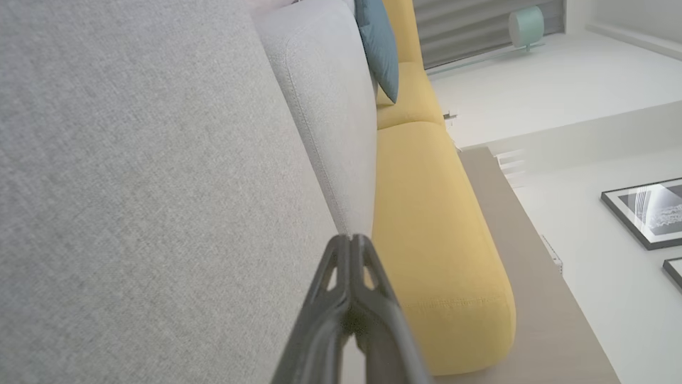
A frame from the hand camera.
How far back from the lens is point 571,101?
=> Somewhere near 2101 mm.
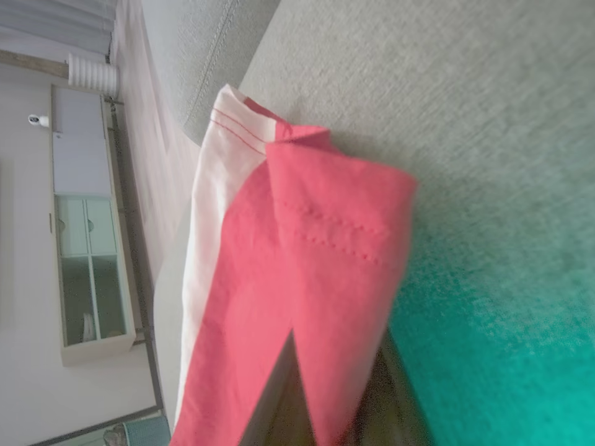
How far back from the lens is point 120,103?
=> Somewhere near 2831 mm.
